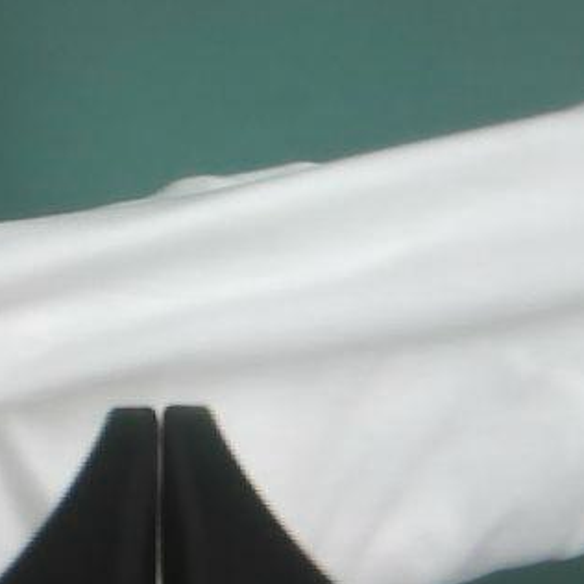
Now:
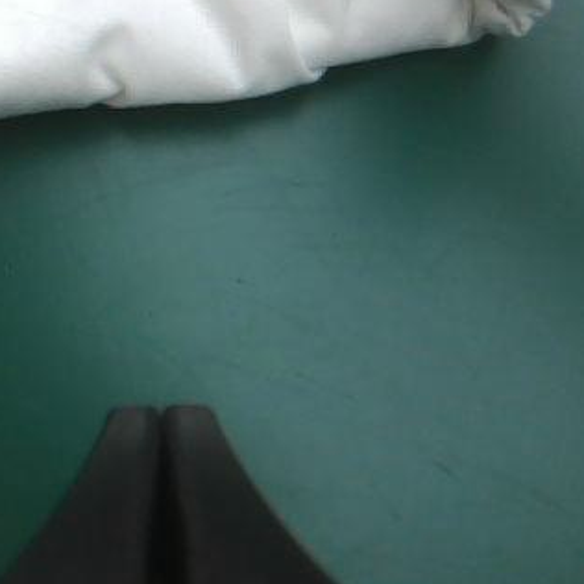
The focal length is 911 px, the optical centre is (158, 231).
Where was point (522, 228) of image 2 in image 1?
out of view
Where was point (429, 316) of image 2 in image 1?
out of view
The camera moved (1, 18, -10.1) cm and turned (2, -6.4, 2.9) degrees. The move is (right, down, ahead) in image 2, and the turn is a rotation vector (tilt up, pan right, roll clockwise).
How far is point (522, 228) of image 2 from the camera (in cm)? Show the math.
Same point in image 1: out of view, so can't triangulate
Depth ≈ 34.2 cm
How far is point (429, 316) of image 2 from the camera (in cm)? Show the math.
Same point in image 1: out of view, so can't triangulate
Depth ≈ 33.5 cm
